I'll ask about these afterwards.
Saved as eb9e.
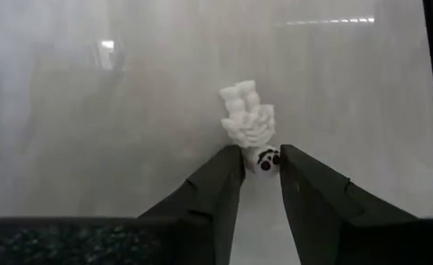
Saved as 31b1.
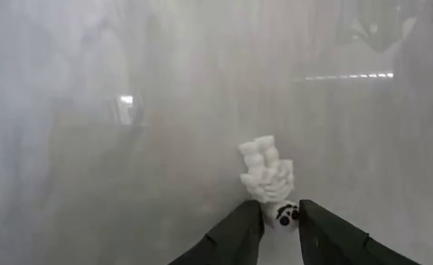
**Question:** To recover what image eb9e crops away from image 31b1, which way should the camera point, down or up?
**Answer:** up

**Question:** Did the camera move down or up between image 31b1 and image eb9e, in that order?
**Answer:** down

